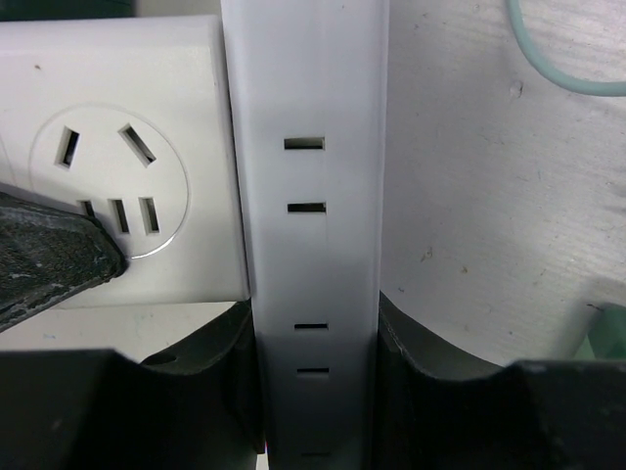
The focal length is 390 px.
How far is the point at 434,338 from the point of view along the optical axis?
0.089 m

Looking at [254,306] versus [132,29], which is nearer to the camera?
[132,29]

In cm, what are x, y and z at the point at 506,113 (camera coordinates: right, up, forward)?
(6.1, 4.2, 12.5)

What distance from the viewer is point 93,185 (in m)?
0.075

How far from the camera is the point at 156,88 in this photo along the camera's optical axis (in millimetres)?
69

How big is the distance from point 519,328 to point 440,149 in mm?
76

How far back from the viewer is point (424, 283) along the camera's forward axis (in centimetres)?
15.8

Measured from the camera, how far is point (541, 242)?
0.135 meters

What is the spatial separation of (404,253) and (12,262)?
125 mm

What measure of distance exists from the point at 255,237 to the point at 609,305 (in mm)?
128

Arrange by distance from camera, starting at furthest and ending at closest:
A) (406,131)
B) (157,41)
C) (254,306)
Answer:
(406,131)
(254,306)
(157,41)

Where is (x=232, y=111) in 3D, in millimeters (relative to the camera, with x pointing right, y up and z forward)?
(-17, 25, 73)

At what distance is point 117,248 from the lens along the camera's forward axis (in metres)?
0.078

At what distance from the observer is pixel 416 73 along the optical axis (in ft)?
0.431

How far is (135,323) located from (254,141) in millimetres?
214

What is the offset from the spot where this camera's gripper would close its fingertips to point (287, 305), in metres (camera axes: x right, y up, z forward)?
(-0.006, 0.003, -0.062)

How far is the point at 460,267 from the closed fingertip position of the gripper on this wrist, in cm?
5.6

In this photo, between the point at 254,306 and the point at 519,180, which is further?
the point at 519,180

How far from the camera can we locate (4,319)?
76 mm

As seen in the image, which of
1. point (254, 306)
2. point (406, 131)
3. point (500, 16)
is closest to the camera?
point (254, 306)

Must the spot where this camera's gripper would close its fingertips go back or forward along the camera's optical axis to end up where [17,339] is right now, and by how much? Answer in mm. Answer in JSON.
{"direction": "forward", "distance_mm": 169}

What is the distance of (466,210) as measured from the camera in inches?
5.55

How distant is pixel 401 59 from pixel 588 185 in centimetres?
7.4

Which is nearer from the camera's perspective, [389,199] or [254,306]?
[254,306]

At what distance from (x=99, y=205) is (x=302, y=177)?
41 mm

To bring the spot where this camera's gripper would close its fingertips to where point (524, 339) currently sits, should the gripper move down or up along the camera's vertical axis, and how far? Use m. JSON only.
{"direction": "down", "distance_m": 0.021}

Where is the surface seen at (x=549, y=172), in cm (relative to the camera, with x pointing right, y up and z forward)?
(7.6, 2.3, 12.6)
